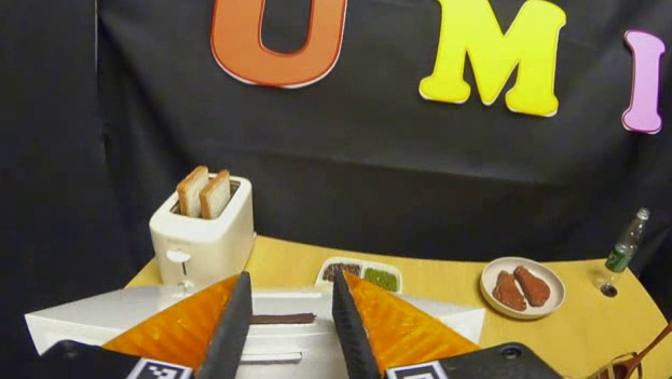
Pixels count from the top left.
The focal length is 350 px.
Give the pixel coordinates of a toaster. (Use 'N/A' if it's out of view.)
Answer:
(202,230)
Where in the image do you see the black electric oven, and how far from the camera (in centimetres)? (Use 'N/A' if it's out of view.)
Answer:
N/A
